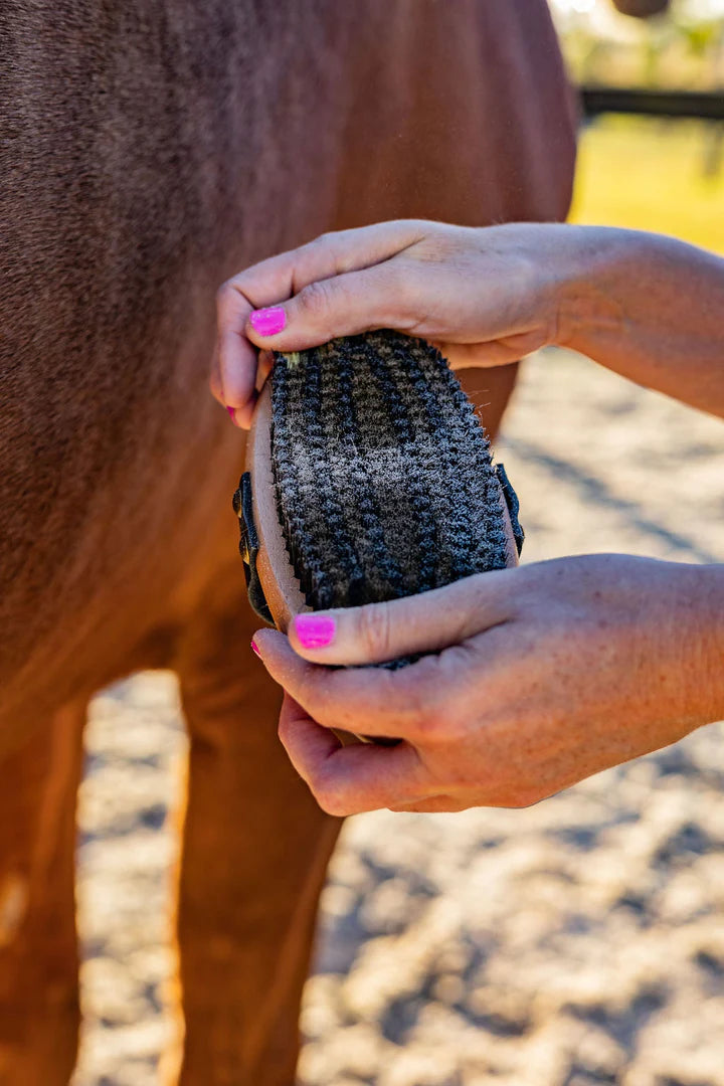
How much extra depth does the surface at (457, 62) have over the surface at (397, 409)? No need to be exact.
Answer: 18 centimeters
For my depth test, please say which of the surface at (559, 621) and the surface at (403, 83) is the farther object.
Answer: The surface at (403, 83)
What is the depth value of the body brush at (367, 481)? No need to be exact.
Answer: 53 centimeters
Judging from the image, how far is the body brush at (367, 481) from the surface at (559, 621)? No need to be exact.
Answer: 9 centimeters
